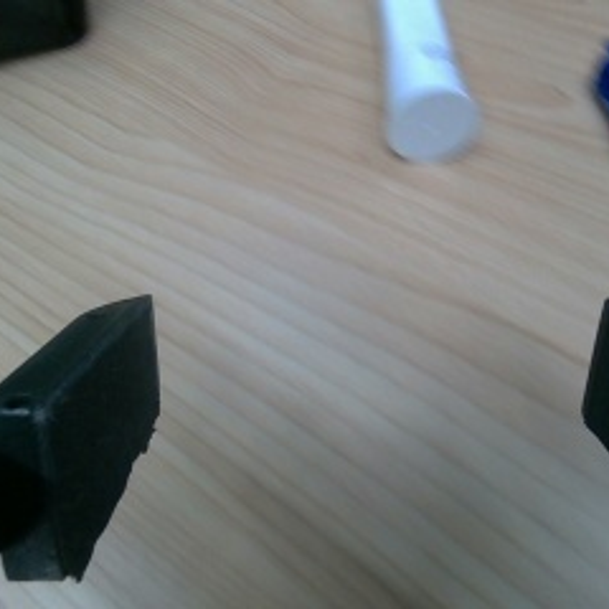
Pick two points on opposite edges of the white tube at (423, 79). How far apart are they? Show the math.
True size: about 2.3 cm
Endpoints: (383, 82), (459, 78)
Apparent size = sqrt((459 - 383)^2 + (82 - 78)^2) = 76 px
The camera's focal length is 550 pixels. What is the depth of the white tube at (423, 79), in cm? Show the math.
Depth = focal length * true size / apparent size = 550 * 2.3 / 76 = 16.6 cm
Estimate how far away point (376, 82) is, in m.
0.198
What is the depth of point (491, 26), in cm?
21.6
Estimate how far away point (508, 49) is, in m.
0.207
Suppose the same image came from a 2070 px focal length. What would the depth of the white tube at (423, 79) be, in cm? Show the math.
Depth = focal length * true size / apparent size = 2070 * 2.3 / 76 = 62.6 cm
